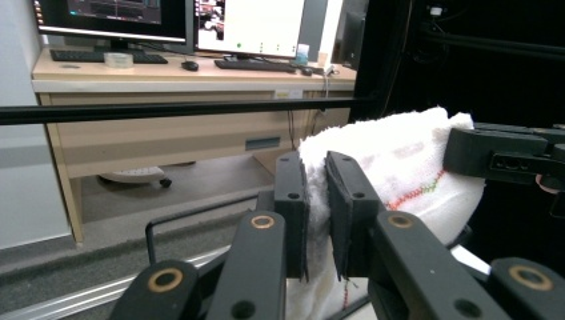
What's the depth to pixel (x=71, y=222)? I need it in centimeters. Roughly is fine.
122cm
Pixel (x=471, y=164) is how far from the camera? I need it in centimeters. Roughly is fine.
15cm
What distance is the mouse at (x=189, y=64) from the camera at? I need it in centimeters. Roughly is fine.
133cm
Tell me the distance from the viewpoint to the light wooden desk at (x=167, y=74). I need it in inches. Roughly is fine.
47in
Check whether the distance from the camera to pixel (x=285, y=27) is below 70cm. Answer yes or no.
No
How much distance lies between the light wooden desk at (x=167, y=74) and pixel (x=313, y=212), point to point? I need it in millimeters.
1263mm
